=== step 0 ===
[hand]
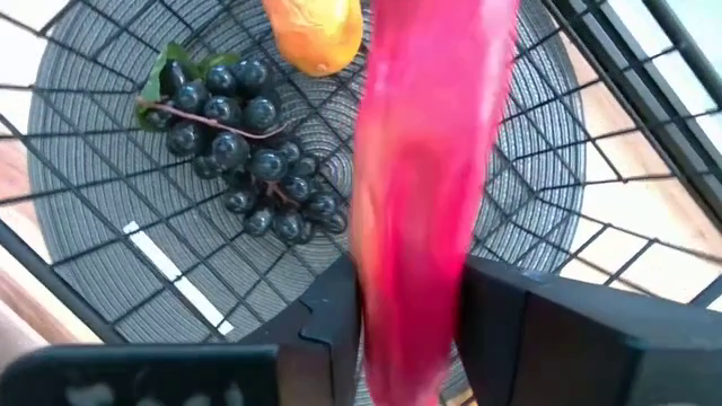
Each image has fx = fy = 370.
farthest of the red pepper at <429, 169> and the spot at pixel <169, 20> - the spot at pixel <169, 20>
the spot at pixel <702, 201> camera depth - 260 mm
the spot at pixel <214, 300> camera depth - 253 mm
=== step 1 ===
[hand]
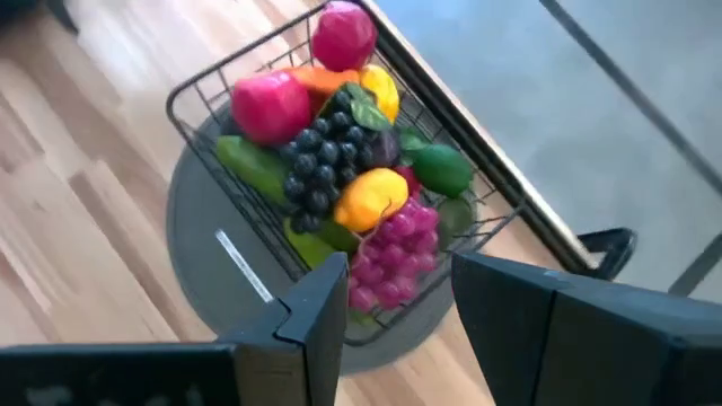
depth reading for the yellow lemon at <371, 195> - 309 mm
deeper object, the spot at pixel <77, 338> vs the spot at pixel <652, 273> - the spot at pixel <652, 273>
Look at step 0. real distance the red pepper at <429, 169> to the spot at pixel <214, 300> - 225 mm
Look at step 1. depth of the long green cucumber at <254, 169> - 329 mm
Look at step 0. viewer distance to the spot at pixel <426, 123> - 75 mm
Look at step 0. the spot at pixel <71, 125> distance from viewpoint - 235 mm
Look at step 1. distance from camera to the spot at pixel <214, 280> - 408 mm
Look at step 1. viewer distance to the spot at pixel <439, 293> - 441 mm
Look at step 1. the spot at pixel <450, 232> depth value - 368 mm
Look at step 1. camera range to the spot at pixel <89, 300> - 385 mm
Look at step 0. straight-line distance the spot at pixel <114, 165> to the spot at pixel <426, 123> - 243 mm
